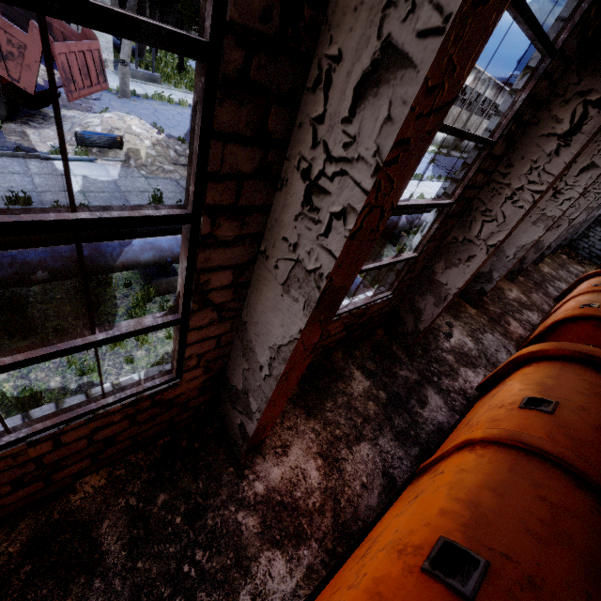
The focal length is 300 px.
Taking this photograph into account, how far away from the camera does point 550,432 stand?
3.83 meters

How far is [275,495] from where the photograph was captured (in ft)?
13.7

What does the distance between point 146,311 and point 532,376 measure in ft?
23.8

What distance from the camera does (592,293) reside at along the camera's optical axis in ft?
30.9

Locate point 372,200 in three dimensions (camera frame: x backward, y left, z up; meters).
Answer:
(-1.89, -0.45, 0.63)

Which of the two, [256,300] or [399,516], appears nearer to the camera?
[256,300]

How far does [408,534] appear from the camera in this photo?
2.99 meters

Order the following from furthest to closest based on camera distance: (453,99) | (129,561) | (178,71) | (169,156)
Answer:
1. (178,71)
2. (169,156)
3. (129,561)
4. (453,99)

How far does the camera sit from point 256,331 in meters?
3.16

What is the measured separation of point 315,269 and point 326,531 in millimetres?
3921

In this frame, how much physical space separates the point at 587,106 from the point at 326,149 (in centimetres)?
473

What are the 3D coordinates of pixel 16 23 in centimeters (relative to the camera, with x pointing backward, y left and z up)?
(-1016, 960, 938)

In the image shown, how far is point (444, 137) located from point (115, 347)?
54718 mm

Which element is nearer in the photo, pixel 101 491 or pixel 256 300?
pixel 256 300

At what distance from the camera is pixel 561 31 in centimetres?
367

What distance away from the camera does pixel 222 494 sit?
13.0 ft

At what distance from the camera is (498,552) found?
8.36ft

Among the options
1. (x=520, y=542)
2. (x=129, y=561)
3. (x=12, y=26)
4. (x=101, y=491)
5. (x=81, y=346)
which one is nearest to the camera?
(x=81, y=346)

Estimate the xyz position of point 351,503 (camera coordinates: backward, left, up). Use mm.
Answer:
(-4523, -770, -3060)

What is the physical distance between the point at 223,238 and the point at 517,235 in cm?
944

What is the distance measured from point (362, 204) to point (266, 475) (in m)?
4.05

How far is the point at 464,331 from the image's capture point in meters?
8.62
